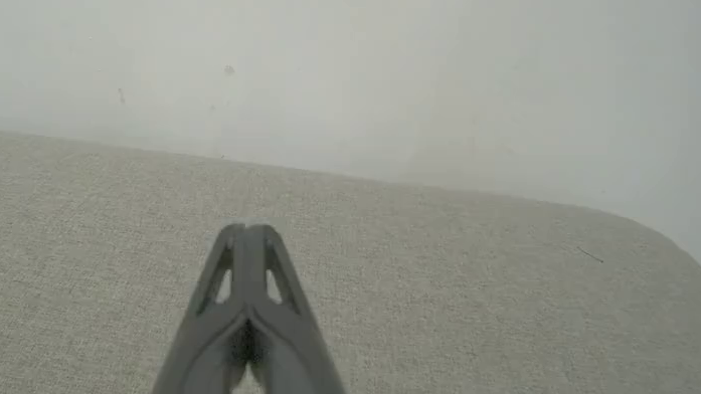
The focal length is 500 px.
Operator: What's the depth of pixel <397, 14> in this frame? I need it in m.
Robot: 0.490
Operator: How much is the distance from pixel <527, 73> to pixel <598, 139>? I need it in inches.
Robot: 4.5
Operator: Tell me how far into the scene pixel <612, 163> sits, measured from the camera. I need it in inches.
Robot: 23.5
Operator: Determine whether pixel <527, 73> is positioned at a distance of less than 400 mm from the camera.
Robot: No
